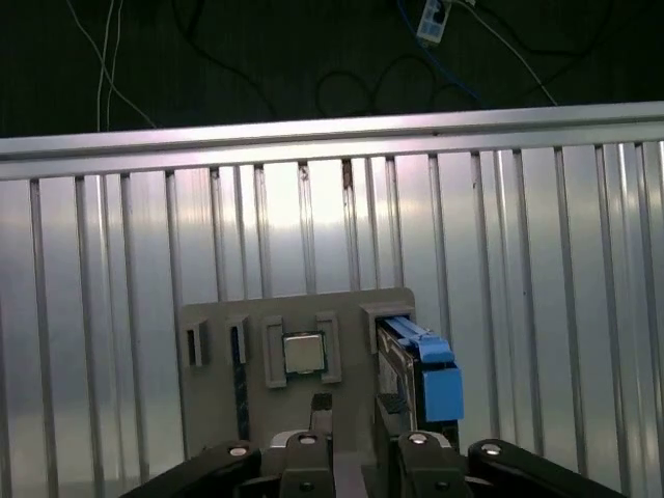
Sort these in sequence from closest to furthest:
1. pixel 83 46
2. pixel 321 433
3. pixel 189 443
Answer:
pixel 321 433 < pixel 189 443 < pixel 83 46

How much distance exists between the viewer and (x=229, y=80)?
47.12 inches

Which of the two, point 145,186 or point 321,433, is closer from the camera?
point 321,433

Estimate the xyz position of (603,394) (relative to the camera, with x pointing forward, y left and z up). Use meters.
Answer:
(0.381, -0.256, -0.132)

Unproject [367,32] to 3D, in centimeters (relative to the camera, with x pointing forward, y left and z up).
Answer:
(121.2, -11.3, 65.5)

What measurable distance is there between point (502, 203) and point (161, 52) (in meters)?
1.173

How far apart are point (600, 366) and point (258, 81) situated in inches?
44.07

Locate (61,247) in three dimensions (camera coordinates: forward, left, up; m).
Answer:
(0.365, 0.239, 0.006)

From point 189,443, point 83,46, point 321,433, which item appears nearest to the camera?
point 321,433

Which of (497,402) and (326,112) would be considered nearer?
(497,402)

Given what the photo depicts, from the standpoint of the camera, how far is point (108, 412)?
363 mm

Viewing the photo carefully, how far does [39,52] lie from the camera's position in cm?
118.5

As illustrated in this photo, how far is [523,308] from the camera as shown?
38.0cm

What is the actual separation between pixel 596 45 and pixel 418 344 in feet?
4.812

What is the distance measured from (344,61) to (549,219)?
997 millimetres

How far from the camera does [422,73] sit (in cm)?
122.2

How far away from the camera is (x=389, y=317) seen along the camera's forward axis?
32.6 centimetres

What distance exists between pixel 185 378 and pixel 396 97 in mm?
1082

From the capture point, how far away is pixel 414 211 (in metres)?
0.377

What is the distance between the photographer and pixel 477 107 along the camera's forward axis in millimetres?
1231

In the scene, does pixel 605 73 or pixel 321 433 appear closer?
pixel 321 433

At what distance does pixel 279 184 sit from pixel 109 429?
266 millimetres

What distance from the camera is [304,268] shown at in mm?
372
